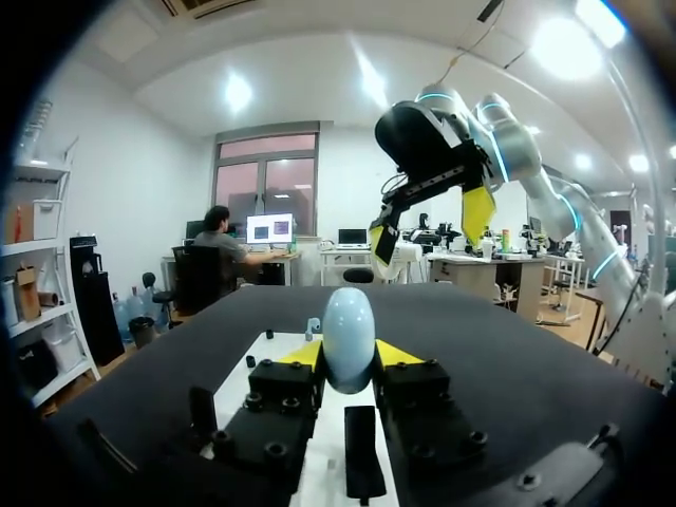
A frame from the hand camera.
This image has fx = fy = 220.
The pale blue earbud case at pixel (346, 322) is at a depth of 0.3ft.
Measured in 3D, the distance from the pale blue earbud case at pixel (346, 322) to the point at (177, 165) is 10.4ft.
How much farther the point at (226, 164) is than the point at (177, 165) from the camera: 2.5ft.
